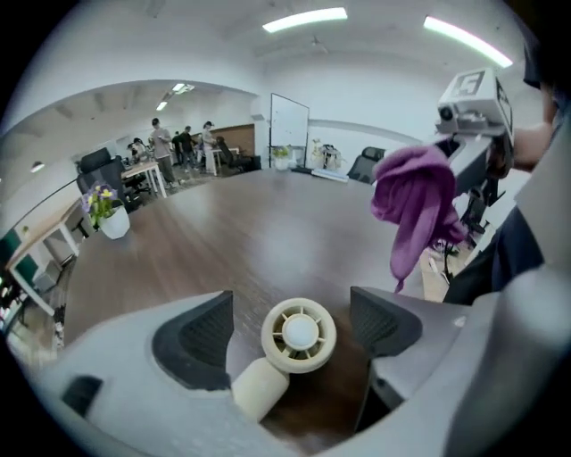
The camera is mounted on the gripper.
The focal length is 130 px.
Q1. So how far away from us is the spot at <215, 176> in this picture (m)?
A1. 3.37 m

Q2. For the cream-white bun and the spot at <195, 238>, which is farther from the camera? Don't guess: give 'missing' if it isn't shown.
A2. missing

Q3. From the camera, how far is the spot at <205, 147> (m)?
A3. 3.25 m

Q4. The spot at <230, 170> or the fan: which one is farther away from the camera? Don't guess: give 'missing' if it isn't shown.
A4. the spot at <230, 170>

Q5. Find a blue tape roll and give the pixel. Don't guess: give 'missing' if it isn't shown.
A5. missing

